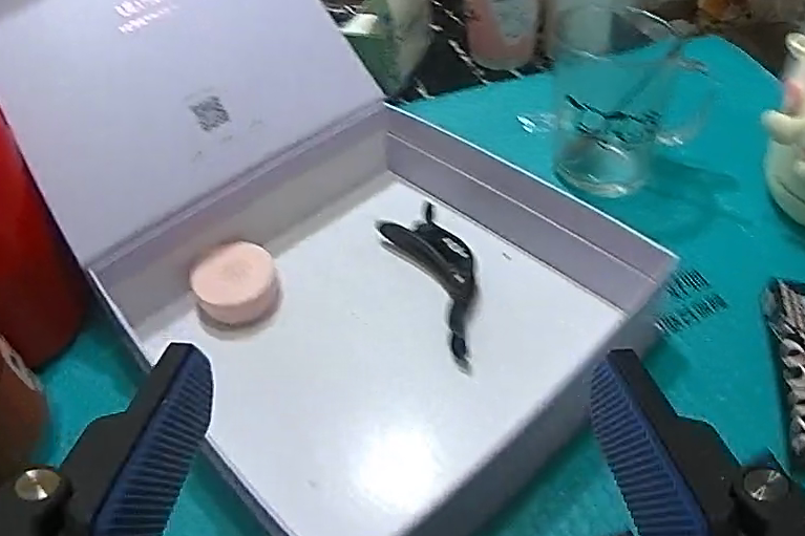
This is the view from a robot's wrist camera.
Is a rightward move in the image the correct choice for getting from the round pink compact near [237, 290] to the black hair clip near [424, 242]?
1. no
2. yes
2
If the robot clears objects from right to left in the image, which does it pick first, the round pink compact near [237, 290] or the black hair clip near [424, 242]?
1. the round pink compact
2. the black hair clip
2
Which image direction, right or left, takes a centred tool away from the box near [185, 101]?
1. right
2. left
1
